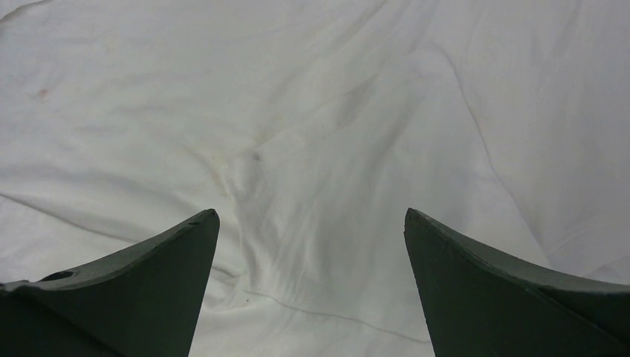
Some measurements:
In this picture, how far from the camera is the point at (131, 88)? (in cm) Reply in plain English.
Its depth is about 27.0 cm.

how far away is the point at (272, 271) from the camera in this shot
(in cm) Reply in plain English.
22.6 cm or so.

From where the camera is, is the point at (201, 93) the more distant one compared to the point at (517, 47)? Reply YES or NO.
YES.

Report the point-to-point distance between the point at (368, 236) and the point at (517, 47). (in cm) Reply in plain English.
15.8 cm

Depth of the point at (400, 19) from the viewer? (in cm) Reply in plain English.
About 22.8 cm from the camera.

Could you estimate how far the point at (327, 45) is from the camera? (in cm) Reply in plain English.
Looks like 23.7 cm.

